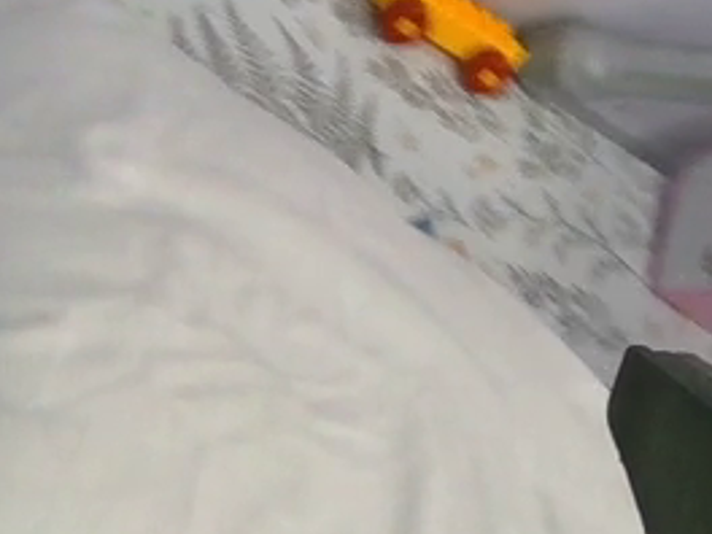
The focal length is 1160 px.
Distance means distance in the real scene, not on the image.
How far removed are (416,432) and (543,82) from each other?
0.423 metres

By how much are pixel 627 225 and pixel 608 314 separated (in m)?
0.074

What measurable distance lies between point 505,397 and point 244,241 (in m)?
0.093

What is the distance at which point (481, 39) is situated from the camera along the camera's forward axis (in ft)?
2.180

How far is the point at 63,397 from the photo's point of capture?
27.3 centimetres

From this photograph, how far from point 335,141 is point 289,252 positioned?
263mm

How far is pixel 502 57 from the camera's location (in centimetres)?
67.2

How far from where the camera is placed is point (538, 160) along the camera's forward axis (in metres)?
0.700

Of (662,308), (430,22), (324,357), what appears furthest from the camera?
(662,308)

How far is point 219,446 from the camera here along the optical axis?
289mm

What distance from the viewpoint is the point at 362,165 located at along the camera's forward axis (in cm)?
60.0

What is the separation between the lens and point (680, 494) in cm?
12.9

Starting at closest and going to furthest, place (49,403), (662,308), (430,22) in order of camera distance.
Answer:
(49,403) < (430,22) < (662,308)

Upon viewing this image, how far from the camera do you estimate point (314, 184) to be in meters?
0.367

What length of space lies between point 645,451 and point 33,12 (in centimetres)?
29.8

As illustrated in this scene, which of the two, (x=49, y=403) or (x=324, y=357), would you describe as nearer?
(x=49, y=403)

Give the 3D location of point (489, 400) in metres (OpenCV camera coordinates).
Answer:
(0.040, 0.040, 0.349)

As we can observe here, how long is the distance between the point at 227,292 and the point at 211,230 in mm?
21

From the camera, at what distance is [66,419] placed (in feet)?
0.888

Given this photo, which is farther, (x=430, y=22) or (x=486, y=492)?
(x=430, y=22)

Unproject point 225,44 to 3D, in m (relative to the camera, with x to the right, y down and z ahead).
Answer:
(-0.064, -0.109, 0.563)

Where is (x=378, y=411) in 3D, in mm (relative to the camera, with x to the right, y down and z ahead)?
(6, 39, 322)

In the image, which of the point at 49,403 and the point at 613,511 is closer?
the point at 49,403
